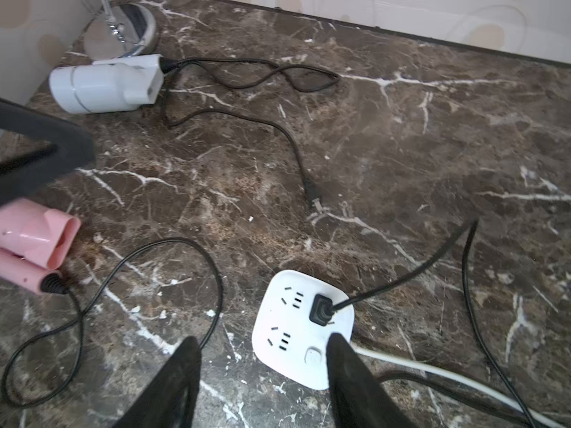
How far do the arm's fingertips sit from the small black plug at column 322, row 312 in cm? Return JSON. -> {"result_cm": 17.2}
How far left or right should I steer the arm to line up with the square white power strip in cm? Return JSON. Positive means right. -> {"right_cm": 2.7}
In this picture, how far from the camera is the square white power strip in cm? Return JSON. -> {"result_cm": 25.4}
